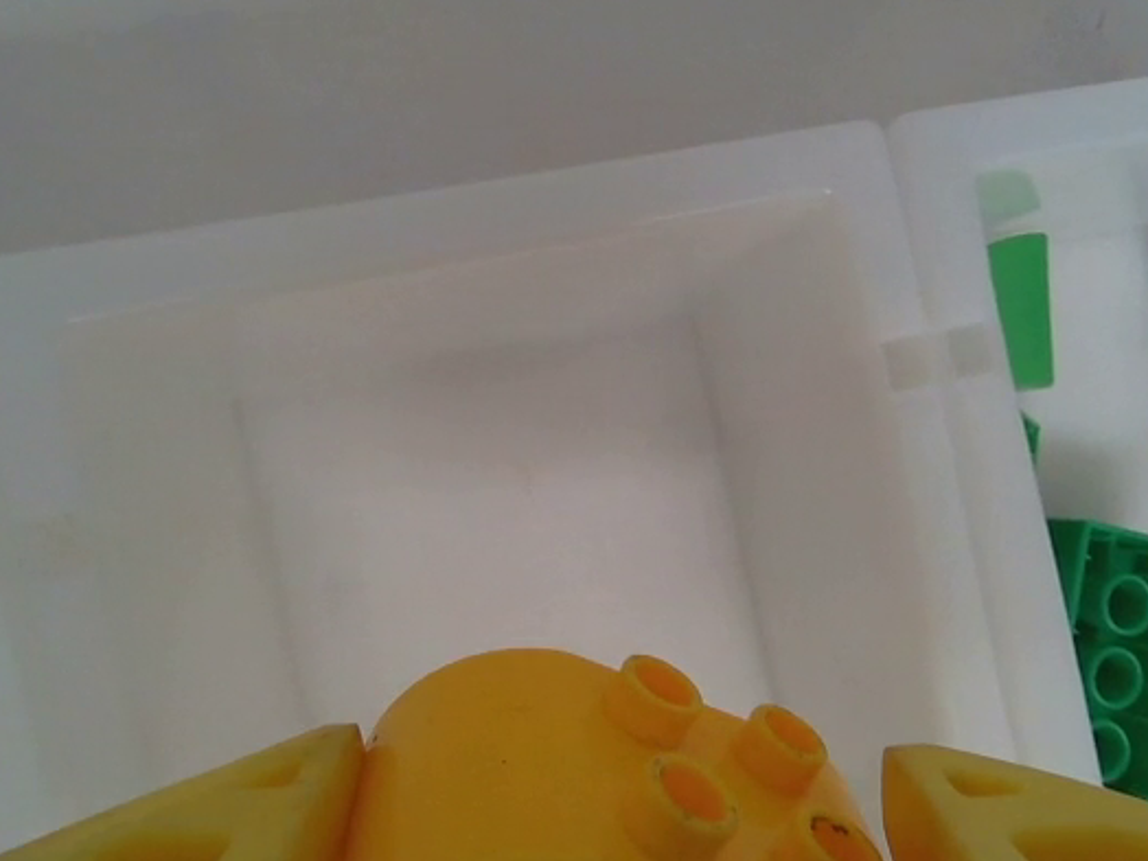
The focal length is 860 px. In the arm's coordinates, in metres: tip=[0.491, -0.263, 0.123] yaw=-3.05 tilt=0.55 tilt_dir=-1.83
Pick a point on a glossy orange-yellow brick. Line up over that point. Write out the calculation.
Glossy orange-yellow brick: pixel (533, 770)
Where the gripper would land: (635, 782)
Offset right in the picture: about -0.013 m
Offset up in the picture: about 0.008 m
Picture right, in the arm's axes = (cos(yaw), sin(yaw)) = (cos(-3.05), sin(-3.05)) = (-0.996, -0.091)
Picture up, in the arm's axes = (-sin(yaw), cos(yaw)) = (0.091, -0.996)
Move = offset right * picture right + offset up * picture up = -0.013 * (-0.996, -0.091) + 0.008 * (0.091, -0.996) = (0.014, -0.007) m
Target = tip + move = (0.491, -0.263) + (0.014, -0.007) = (0.505, -0.270) m
Length of the move = sqrt(0.014^2 + (-0.007)^2) = 0.016 m
Lined up before moving (within 0.02 m)? 0.016 < 0.02, so yes
